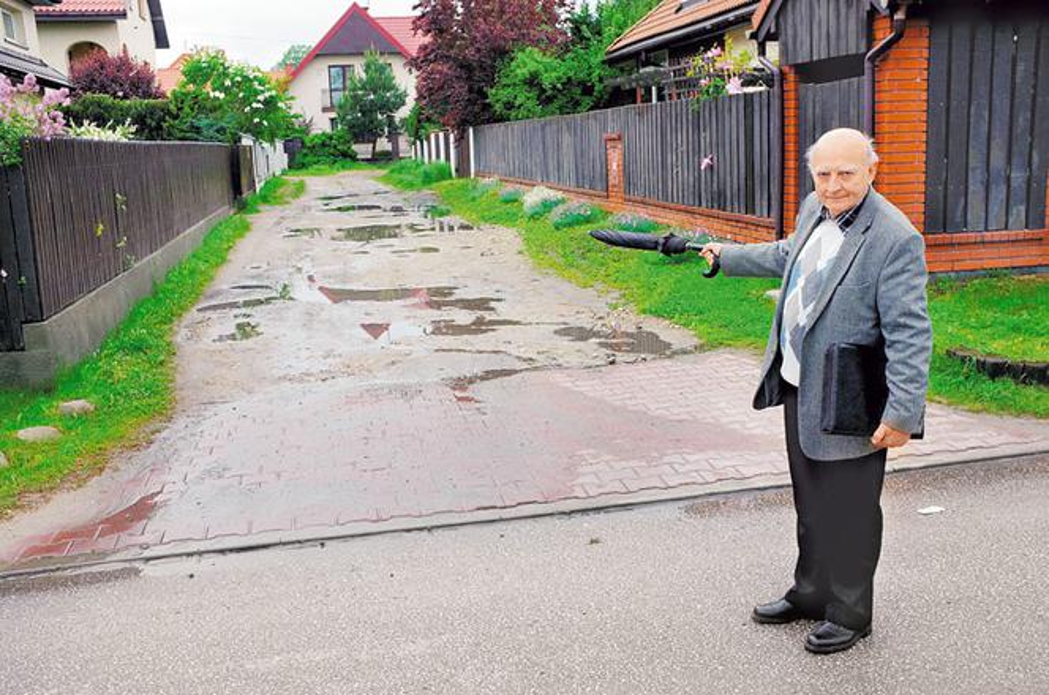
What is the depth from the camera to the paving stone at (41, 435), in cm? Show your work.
Edge pixels: (15, 435), (60, 432)
Real size parallel to the image plane ≈ 29.4 cm
Apparent size = √((60 - 15)² + (435 - 432)²) = 45 px
Focal length ≈ 1020 px
Distance = focal length × real size / apparent size = 1020 × 29.4 / 45 = 666.4 cm
